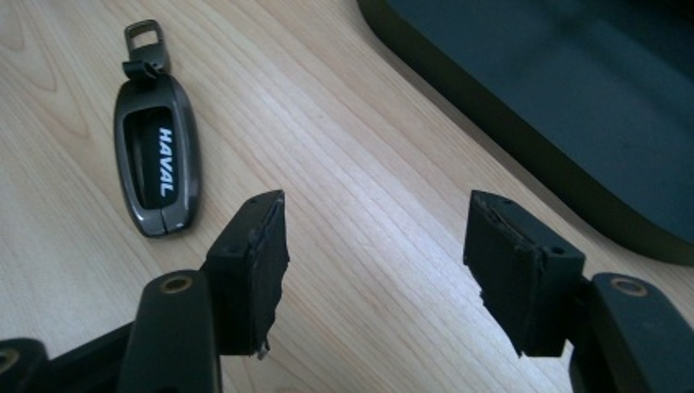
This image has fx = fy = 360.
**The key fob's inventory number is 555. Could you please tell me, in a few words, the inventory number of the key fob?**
It is 555.

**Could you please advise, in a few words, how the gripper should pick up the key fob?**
Grip it gently by its long sides.

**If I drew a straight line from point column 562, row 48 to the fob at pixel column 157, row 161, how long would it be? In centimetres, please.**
24.0 cm.

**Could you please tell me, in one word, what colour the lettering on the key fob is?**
White

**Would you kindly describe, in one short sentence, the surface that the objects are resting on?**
They are resting on a light surface with a wood-grain pattern.

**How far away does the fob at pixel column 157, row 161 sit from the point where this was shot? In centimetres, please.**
18.0 cm.

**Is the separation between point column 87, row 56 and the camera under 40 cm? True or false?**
True.

